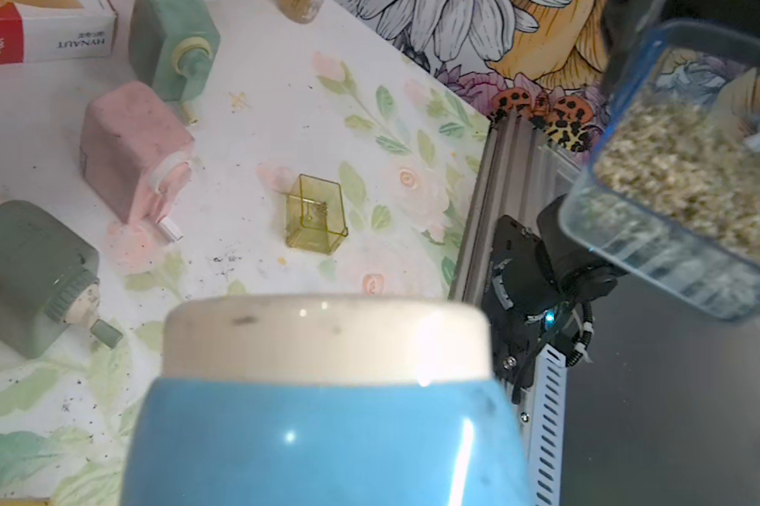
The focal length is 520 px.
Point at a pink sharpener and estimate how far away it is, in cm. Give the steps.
Pixel: (135, 136)
Opposite edges: (80, 147), (190, 166)
Apparent size = sqrt((190 - 80)^2 + (166 - 147)^2) = 112 px
Actual size: about 8.3 cm
Distance from the camera = focal length * actual size / apparent size = 520 * 8.3 / 112 = 38.5 cm
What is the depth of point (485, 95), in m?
0.771
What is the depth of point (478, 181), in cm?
65.6
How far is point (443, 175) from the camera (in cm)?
63.0
